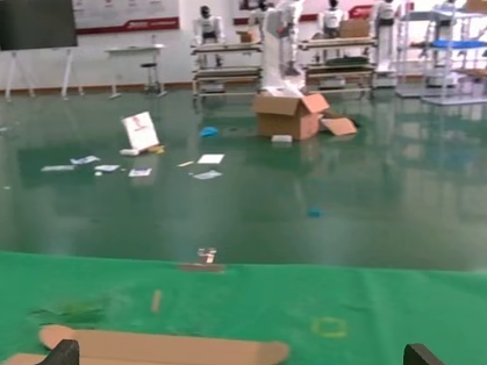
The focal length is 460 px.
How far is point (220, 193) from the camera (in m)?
3.271
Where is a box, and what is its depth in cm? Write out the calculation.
Pixel: (293, 115)
Endpoints: (257, 117), (320, 117)
Apparent size = 320 - 257 = 63 px
Actual size ≈ 59.6 cm
Depth = focal length * actual size / apparent size = 460 * 59.6 / 63 = 435.2 cm
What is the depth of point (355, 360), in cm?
51.1
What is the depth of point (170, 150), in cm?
435.0
